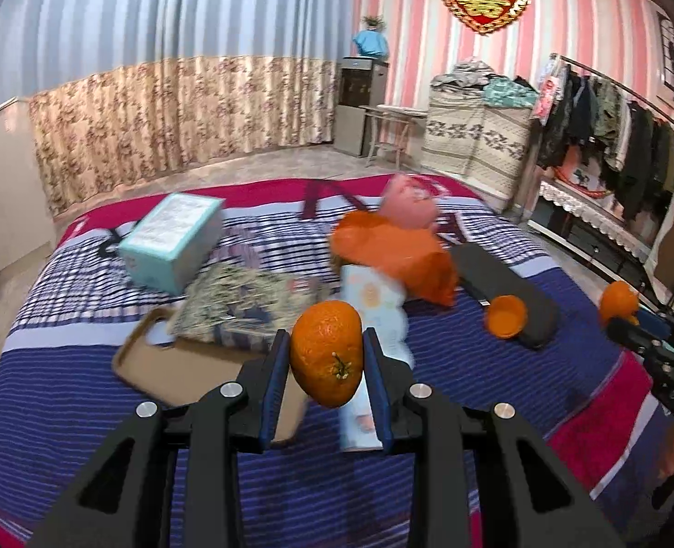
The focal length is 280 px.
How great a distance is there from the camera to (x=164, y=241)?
0.22 metres

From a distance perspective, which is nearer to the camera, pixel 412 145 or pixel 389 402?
pixel 389 402

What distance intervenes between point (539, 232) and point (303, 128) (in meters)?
2.33

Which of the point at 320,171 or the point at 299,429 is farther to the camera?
the point at 320,171

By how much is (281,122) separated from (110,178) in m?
1.62

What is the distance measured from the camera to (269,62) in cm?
192.3

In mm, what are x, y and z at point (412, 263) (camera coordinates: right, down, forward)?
(64, -9, 235)

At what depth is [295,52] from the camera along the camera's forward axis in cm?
199.4

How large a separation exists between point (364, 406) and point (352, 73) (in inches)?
114.10

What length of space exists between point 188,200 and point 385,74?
278.1 centimetres

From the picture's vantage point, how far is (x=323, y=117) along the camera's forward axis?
261.7cm

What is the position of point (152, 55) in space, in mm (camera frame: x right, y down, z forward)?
(-1276, -1537, 1218)

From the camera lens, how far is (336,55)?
2255 mm

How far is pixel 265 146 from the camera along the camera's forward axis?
242.2 cm

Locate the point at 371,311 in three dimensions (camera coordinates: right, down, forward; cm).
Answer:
(2.7, 3.0, 22.0)

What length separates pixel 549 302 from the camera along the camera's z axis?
10.03 inches

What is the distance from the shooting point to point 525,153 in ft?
5.07

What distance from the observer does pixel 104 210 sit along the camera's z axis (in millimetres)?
319

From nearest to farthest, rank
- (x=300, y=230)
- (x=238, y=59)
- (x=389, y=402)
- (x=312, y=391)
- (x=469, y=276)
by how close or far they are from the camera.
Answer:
1. (x=389, y=402)
2. (x=312, y=391)
3. (x=469, y=276)
4. (x=300, y=230)
5. (x=238, y=59)

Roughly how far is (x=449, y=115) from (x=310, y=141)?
148.6cm

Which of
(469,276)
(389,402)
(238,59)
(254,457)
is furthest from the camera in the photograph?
(238,59)

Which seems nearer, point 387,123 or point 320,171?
point 320,171

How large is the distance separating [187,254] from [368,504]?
23.9 cm
